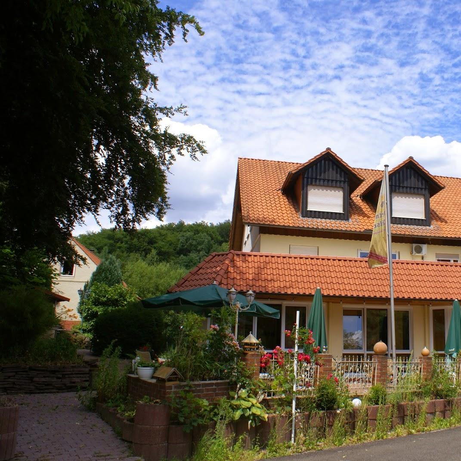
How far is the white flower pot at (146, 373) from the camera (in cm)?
889.1
